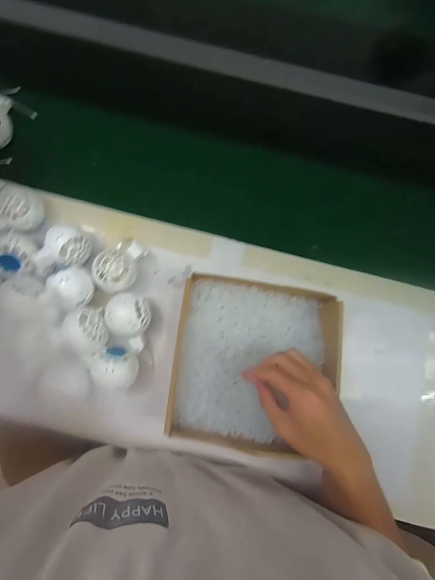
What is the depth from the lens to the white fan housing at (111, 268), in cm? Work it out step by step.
Edge pixels: (90, 271), (137, 271)
True size across the line of sight ≈ 6.7 cm
Apparent size = 137 − 90 = 47 px
Focal length ≈ 270 px
Depth = focal length × true size ÷ apparent size = 270 × 6.7 ÷ 47 = 38.5 cm
